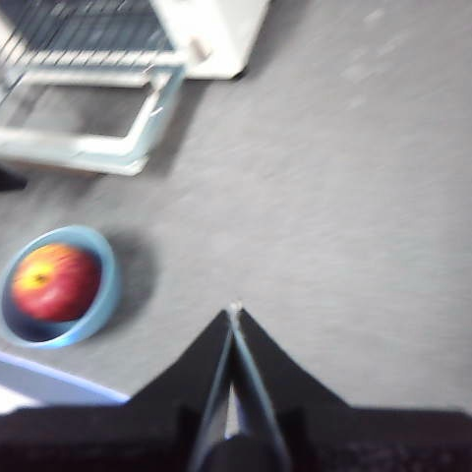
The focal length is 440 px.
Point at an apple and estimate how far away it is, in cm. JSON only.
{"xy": [57, 277], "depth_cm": 40.6}
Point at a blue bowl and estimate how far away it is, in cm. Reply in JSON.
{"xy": [18, 328], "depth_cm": 41.2}
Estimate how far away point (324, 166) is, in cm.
46.0
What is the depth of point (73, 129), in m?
0.60
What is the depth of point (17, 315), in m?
0.42
